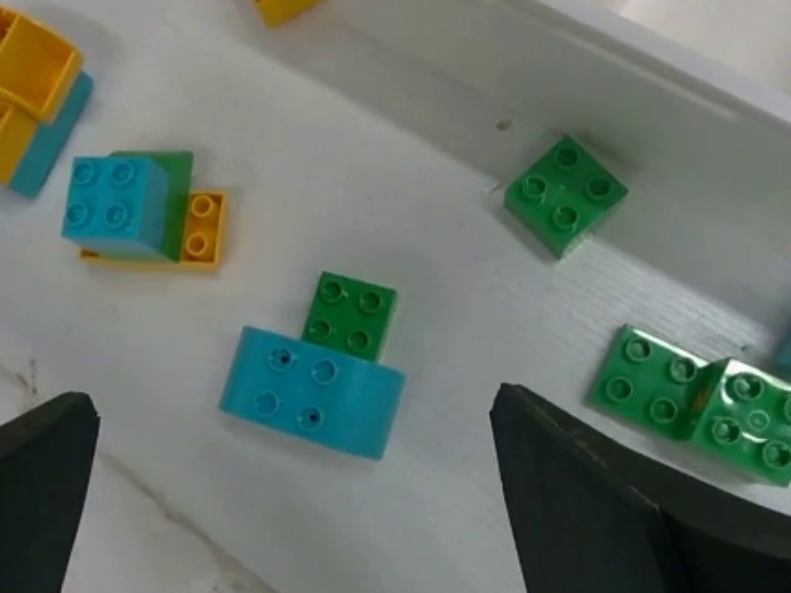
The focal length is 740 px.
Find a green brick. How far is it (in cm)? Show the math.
Position in the image: (568, 192)
Opposite edges: (529, 229), (597, 162)
Span in pixels = sqrt((597 - 529)^2 + (229 - 162)^2) = 95 px
Actual span: about 3.4 cm
Depth = focal length * actual span / span in pixels = 740 * 3.4 / 95 = 26.5 cm
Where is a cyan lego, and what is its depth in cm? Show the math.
Position in the image: (304, 389)
Opposite edges: (231, 366), (394, 419)
Span in pixels = sqrt((394 - 231)^2 + (419 - 366)^2) = 171 px
Actual span: about 5.9 cm
Depth = focal length * actual span / span in pixels = 740 * 5.9 / 171 = 25.5 cm
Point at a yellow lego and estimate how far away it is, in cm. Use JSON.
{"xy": [2, 52], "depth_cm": 28.6}
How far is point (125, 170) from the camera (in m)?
0.27
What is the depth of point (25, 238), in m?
0.34
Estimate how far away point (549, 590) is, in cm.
11.5
